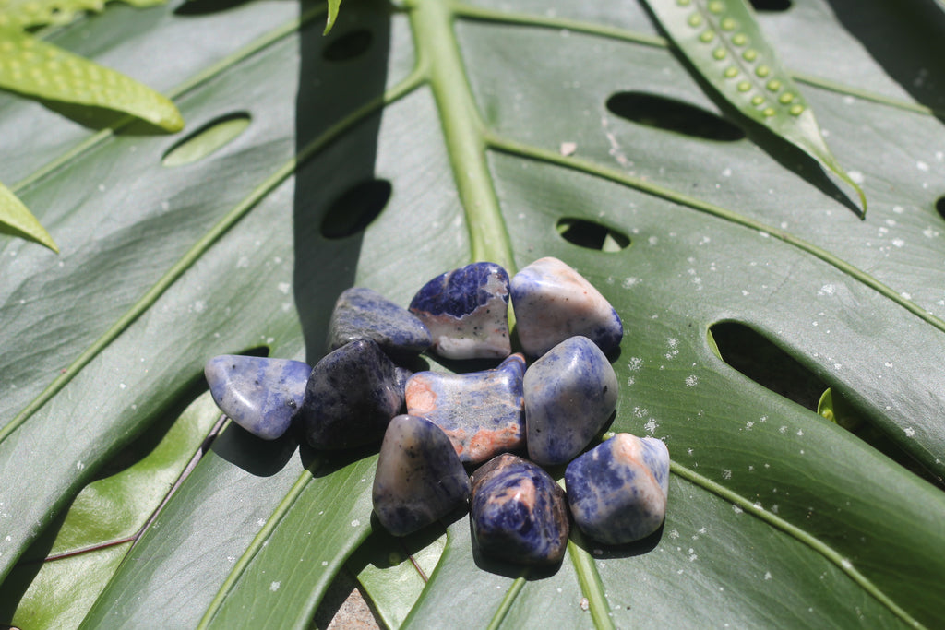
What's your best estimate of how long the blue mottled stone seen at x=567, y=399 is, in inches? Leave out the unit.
1.0
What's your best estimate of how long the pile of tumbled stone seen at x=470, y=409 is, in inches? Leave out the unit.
3.6
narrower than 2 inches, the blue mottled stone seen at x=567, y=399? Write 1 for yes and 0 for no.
1
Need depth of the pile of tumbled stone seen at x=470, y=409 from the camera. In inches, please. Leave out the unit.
7.4
